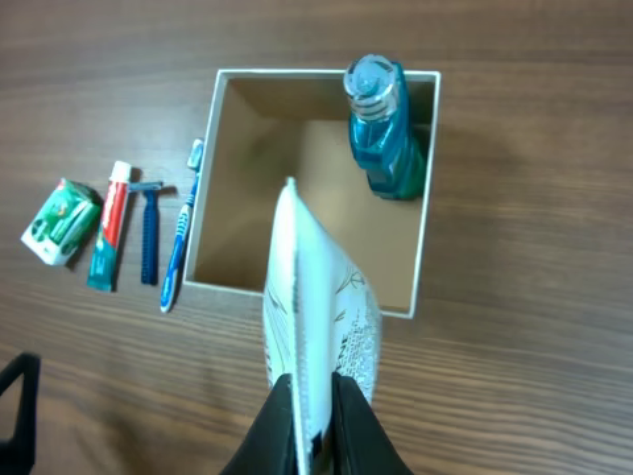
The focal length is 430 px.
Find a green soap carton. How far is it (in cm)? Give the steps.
Location: (67, 217)
Opposite edges: (40, 255), (87, 187)
Size in the image = sqrt((87 - 40)**2 + (255 - 187)**2) = 83 px
True size ~ 9.2 cm
Depth = focal length * true size / size in the image = 430 * 9.2 / 83 = 47.7 cm
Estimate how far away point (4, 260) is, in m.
0.522
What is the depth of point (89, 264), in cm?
49.3
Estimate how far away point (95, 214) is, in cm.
48.2
